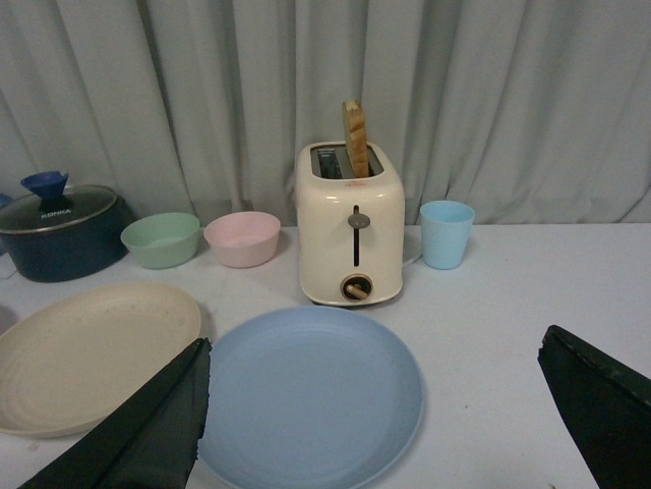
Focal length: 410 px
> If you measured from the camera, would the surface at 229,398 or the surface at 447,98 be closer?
Closer: the surface at 229,398
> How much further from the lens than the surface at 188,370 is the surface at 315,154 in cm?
By about 48.4 cm.
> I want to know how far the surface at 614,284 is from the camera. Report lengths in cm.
Depth: 55.7 cm.
